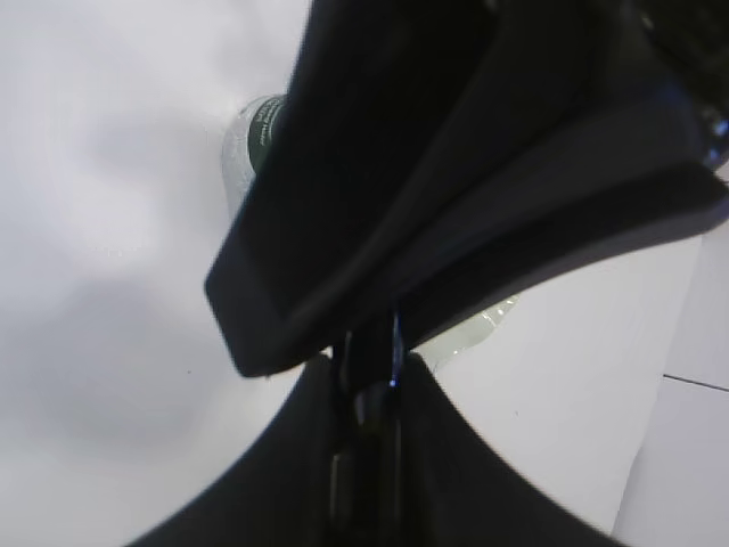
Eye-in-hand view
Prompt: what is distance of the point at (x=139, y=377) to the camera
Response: approx. 314 millimetres

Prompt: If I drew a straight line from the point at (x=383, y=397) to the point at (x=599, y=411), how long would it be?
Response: approx. 786 millimetres

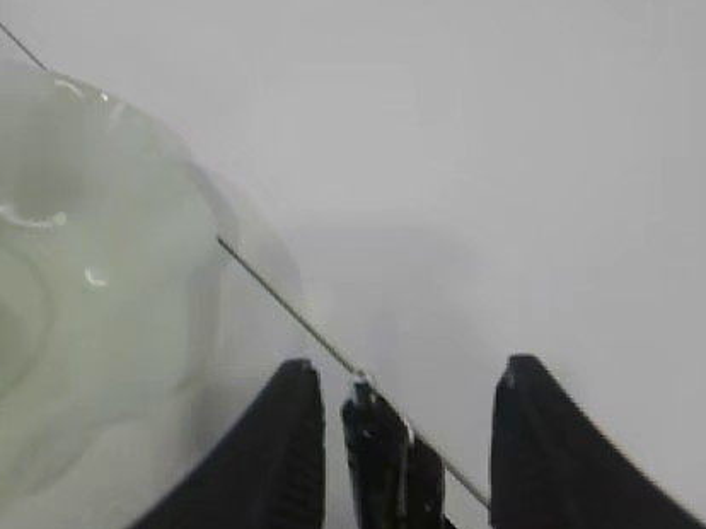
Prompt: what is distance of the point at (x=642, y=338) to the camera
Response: approx. 417 millimetres

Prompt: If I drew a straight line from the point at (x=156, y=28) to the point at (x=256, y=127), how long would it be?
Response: approx. 96 millimetres

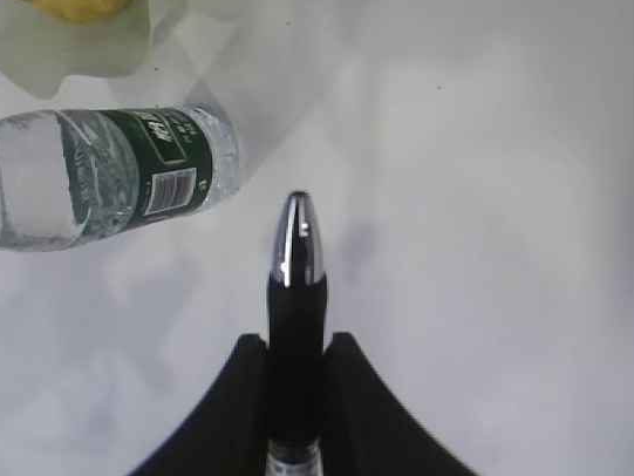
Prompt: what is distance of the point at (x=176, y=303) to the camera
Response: approx. 371 millimetres

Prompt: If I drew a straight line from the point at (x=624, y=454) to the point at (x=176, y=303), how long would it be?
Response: approx. 256 millimetres

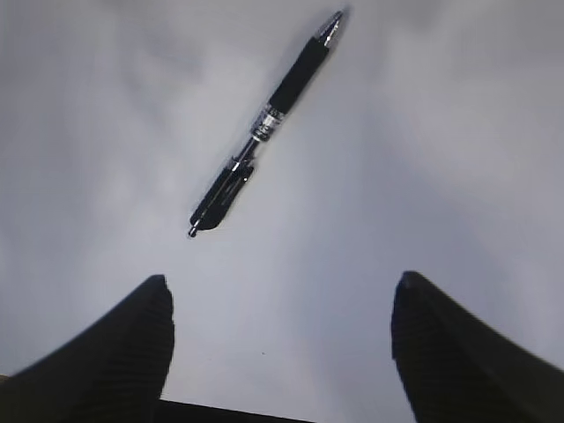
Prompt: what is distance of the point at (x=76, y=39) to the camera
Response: approx. 237 millimetres

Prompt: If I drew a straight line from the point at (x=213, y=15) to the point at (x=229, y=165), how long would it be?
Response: approx. 76 millimetres

